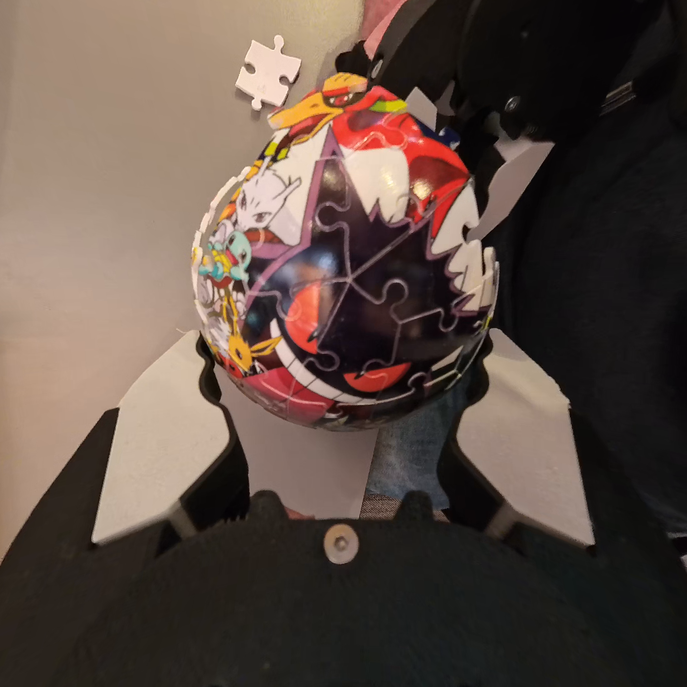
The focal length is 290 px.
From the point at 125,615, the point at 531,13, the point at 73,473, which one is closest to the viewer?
the point at 125,615

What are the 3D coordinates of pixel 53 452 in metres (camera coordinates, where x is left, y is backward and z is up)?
(0.180, -0.179, -0.067)

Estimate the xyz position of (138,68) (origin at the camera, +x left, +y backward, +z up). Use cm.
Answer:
(10.9, -15.3, 14.6)

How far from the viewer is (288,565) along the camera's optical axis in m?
0.046

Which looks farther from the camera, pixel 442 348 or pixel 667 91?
pixel 667 91

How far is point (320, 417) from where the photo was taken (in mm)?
91

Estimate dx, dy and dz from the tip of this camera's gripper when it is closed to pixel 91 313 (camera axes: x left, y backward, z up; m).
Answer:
(0.149, -0.027, 0.007)

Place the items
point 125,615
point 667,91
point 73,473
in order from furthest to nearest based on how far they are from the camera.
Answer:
point 667,91 > point 73,473 > point 125,615

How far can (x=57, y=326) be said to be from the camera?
0.167 meters

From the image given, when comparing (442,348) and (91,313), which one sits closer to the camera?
(442,348)

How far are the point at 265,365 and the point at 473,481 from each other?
0.059 metres

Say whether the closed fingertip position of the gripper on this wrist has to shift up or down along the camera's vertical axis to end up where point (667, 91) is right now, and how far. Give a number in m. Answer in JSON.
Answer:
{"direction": "up", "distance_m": 0.107}

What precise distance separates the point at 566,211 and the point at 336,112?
0.175 meters

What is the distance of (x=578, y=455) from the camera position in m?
0.067

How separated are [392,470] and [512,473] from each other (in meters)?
0.220

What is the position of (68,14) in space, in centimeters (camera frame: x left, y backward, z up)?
(13.5, -14.2, 16.2)

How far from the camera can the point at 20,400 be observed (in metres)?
0.169

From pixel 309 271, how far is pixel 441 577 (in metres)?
0.064

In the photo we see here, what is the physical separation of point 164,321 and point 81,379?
0.194 feet

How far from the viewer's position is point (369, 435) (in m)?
0.236

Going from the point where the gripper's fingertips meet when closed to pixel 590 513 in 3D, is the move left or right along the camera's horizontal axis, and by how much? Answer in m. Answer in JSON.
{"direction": "right", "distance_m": 0.048}

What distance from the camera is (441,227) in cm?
7.1

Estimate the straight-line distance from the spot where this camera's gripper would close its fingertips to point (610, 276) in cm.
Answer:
15.1

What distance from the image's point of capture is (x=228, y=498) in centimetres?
7.1

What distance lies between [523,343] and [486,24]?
0.183 m

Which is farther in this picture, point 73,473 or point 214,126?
point 214,126

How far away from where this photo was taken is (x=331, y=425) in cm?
9.6
